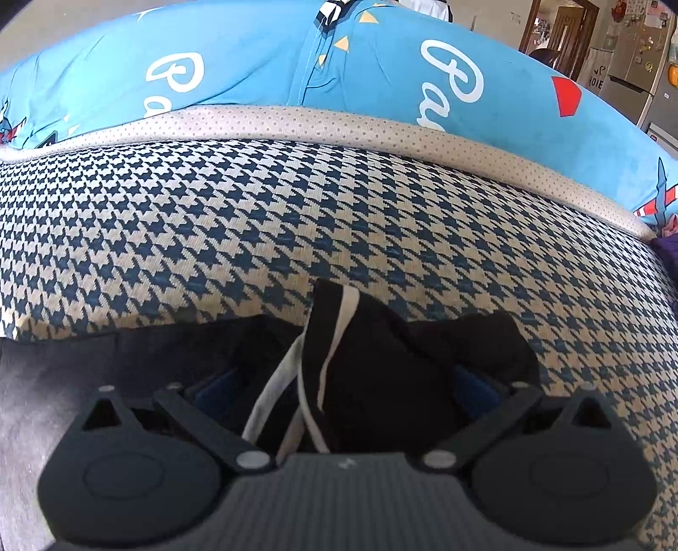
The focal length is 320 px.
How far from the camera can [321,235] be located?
0.701ft

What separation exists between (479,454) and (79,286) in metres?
0.24

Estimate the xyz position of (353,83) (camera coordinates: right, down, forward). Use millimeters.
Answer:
(8, -224, 285)

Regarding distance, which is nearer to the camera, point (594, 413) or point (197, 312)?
point (594, 413)

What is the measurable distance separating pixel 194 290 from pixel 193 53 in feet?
0.94

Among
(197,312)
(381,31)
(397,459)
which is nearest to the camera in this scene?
(397,459)

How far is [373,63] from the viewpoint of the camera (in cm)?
27.3

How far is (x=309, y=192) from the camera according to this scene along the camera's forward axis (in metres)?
0.24

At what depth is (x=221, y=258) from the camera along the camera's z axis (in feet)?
0.62

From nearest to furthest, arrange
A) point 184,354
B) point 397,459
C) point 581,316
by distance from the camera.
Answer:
point 397,459 → point 184,354 → point 581,316

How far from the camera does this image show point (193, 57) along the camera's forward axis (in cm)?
24.8

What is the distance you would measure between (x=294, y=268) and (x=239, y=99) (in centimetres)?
23.1

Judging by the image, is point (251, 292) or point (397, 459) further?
point (251, 292)

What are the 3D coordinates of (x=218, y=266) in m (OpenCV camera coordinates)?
(-0.080, -0.016, 0.186)

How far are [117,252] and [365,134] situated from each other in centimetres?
25.7

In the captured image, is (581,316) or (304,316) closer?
(304,316)

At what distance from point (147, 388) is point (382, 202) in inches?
8.27

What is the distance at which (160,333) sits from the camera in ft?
0.44

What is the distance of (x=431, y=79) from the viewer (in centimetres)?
28.2

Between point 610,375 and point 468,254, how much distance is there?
156 mm

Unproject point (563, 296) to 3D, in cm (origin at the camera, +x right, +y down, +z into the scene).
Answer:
(18.0, 0.3, 21.7)

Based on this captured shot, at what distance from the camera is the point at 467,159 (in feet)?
1.02

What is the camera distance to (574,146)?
30.9cm
